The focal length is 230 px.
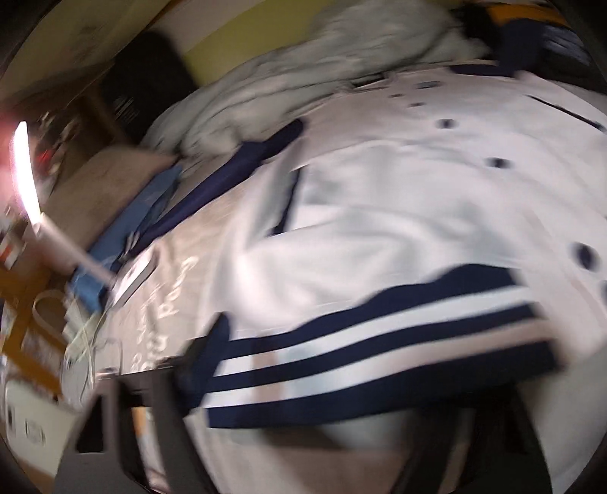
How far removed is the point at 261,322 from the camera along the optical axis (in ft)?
0.50

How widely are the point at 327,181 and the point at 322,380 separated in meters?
0.20

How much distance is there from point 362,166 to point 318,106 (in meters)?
0.47

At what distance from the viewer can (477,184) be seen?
133mm

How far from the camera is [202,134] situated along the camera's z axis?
0.66 metres

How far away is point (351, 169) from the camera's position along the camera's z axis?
239mm

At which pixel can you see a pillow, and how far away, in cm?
[110, 182], 55.8 cm

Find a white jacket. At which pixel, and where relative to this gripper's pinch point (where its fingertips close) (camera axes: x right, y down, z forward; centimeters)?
[398, 212], offset (6.9, -6.4, 2.3)

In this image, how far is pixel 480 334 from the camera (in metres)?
0.07

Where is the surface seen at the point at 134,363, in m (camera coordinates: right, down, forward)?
(-0.192, 0.126, 0.194)

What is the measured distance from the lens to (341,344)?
0.11 meters

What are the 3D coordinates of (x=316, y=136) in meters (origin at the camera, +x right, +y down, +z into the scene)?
(0.028, -0.219, 0.399)

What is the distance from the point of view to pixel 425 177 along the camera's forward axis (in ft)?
0.56

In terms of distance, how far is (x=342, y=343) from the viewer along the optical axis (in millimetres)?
114

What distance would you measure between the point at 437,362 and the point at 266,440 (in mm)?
99

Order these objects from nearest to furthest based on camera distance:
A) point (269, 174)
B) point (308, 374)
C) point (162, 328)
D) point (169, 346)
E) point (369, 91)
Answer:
point (308, 374) → point (169, 346) → point (162, 328) → point (269, 174) → point (369, 91)

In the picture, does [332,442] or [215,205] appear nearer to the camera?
[332,442]

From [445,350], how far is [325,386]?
6.0 cm

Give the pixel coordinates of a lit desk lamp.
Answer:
[27,171]

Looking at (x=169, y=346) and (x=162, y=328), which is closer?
(x=169, y=346)
